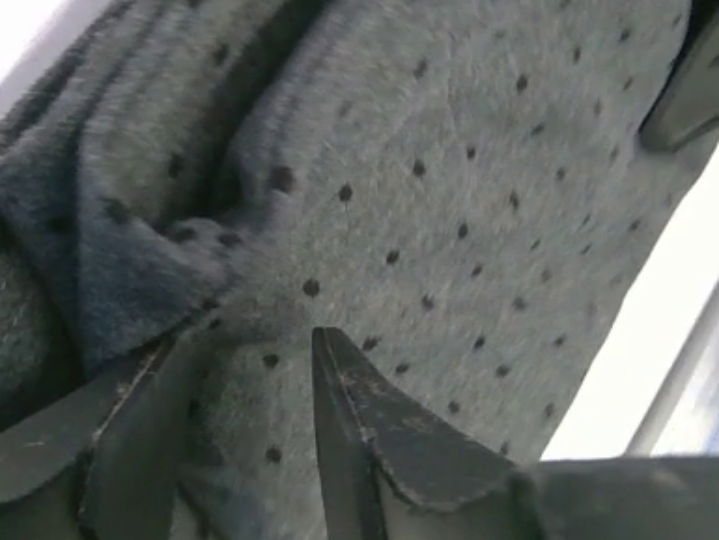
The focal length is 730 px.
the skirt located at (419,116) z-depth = 15.6 centimeters
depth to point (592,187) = 23.3 centimeters
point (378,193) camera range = 15.4 centimeters
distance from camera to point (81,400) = 10.2 centimeters
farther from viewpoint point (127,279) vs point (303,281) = Point (303,281)
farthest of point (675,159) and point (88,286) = Point (675,159)
